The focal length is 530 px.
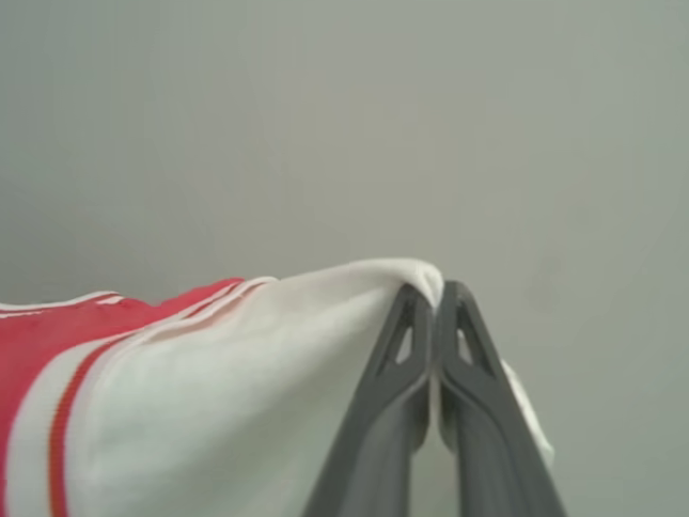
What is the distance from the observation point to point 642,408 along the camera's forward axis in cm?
34.7

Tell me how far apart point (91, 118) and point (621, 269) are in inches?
14.52

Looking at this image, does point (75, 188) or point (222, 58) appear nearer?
point (222, 58)

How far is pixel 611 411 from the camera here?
13.89 inches

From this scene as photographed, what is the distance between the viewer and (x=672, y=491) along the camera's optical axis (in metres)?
0.361

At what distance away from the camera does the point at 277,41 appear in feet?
1.107

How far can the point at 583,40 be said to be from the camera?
0.959ft

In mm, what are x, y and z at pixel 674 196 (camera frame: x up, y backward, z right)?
(39, -304, 206)

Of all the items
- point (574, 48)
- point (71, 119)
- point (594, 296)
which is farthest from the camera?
point (71, 119)

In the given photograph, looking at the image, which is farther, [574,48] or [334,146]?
[334,146]

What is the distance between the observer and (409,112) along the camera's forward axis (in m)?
0.329

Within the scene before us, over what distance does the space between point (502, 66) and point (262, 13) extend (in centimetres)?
15.4

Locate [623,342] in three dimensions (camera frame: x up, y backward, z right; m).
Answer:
(-0.058, -0.337, 0.189)

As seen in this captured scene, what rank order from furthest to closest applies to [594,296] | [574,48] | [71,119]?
1. [71,119]
2. [594,296]
3. [574,48]

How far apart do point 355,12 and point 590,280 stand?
229 mm

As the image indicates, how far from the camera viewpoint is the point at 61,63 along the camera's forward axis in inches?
14.70

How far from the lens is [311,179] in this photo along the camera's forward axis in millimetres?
352

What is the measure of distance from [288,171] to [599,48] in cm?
20.8

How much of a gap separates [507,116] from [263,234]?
0.179 metres

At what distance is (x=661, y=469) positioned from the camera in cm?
35.7

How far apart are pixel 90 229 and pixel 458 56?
0.281 meters

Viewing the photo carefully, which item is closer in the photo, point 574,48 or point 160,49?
point 574,48

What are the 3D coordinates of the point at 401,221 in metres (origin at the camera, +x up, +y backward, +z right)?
(0.024, -0.348, 0.038)
